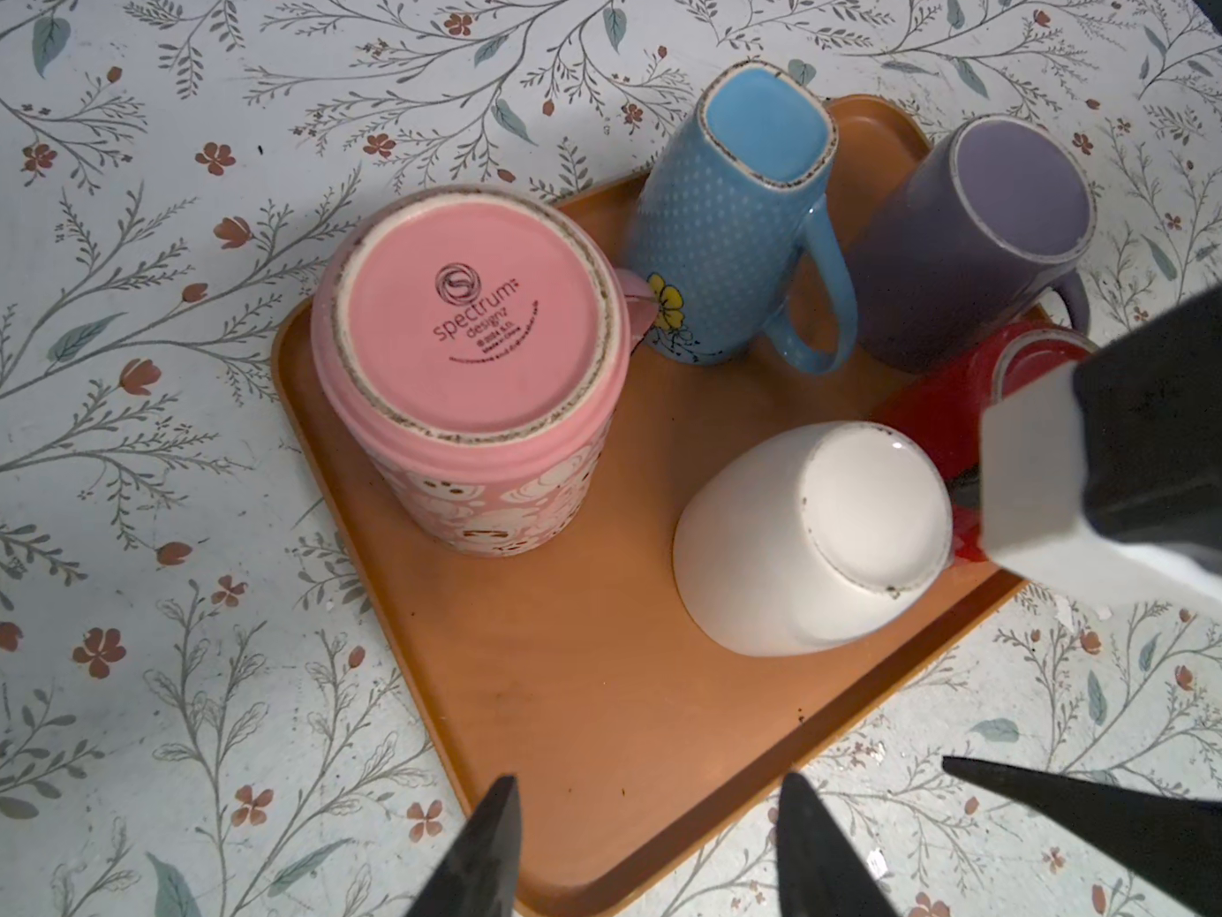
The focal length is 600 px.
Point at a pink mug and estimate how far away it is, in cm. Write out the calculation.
Location: (473, 333)
Endpoints: (314, 308), (612, 418)
Size in the image = sqrt((612 - 314)^2 + (418 - 308)^2) = 318 px
True size: about 8.1 cm
Depth = focal length * true size / size in the image = 600 * 8.1 / 318 = 15.3 cm
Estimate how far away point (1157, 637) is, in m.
0.316
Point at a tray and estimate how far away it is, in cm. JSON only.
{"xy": [578, 672], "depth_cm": 25.2}
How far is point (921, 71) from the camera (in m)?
0.401
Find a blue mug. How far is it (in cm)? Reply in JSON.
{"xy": [743, 206], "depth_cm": 21.7}
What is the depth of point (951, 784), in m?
0.274
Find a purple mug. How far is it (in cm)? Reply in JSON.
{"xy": [982, 233], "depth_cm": 24.7}
